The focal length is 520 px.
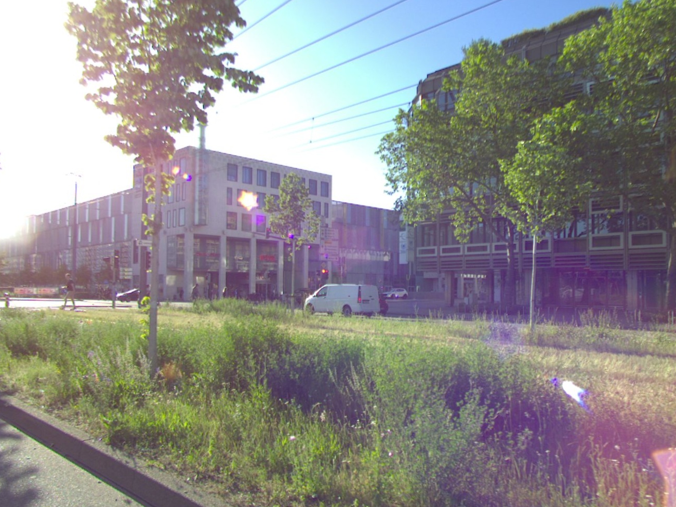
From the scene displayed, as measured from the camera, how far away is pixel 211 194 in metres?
75.6

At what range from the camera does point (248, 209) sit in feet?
261

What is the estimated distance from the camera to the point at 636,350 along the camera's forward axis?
1151 centimetres

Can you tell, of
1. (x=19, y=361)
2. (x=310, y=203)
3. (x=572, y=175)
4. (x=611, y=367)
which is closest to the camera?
(x=611, y=367)

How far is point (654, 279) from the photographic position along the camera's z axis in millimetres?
36486

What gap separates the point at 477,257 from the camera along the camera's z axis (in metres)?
42.0

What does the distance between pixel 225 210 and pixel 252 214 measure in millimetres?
4454

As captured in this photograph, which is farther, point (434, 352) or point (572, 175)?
point (572, 175)

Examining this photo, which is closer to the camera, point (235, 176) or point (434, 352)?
point (434, 352)

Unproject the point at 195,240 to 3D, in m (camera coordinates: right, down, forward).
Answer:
(-20.87, -1.85, 77.01)

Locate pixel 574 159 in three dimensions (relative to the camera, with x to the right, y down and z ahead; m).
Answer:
(6.17, -2.37, 13.34)

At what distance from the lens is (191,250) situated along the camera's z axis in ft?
240

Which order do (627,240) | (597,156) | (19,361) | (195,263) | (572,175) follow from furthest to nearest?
1. (195,263)
2. (627,240)
3. (597,156)
4. (572,175)
5. (19,361)

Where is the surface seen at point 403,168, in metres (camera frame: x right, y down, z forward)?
(4.81, -6.05, 37.86)

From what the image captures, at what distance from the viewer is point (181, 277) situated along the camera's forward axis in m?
78.2

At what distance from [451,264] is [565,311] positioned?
9.70 metres

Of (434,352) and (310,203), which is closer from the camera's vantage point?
(434,352)

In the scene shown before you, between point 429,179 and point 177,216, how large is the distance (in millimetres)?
50432

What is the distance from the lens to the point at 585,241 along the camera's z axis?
3717 centimetres

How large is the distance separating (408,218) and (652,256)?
17.0m

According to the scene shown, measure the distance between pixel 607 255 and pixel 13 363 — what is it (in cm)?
3549

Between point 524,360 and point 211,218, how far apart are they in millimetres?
70531

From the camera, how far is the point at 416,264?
46.1 m
